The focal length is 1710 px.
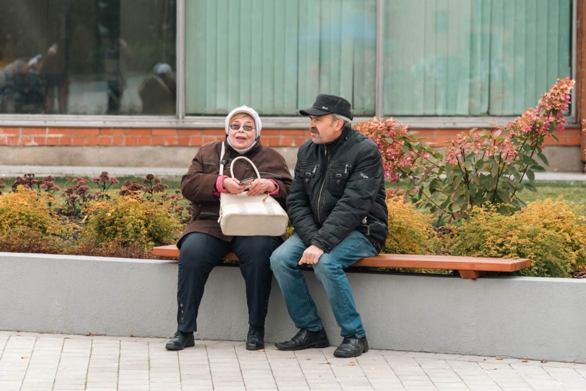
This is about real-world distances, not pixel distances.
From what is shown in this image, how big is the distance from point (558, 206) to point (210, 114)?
9618 millimetres

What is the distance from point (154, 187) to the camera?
521 inches

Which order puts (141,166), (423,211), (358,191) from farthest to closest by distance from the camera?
(141,166) > (423,211) > (358,191)

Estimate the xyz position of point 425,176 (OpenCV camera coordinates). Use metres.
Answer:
(0.95, -0.14, 12.27)

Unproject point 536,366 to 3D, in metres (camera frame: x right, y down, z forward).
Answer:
(1.38, 0.97, 9.70)

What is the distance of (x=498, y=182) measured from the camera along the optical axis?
1174cm

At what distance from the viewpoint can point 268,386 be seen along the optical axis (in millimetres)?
8954

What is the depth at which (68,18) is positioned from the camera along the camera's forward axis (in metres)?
20.0

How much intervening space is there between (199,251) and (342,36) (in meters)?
9.94

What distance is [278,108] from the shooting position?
66.1 ft

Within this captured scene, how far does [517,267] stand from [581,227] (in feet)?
3.68

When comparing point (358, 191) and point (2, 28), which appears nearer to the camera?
point (358, 191)

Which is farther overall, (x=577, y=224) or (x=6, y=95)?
(x=6, y=95)

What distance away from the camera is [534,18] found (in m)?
19.6

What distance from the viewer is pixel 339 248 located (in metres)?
9.98

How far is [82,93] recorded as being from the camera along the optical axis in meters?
20.2

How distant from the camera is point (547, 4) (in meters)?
19.6

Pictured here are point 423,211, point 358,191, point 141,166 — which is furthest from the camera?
point 141,166

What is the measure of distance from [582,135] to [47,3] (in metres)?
6.41

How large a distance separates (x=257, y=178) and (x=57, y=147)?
9697mm

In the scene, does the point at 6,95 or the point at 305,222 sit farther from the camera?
the point at 6,95

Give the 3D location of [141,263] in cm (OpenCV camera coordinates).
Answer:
(-96, 43, 1079)

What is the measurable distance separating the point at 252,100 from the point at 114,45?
68.8 inches
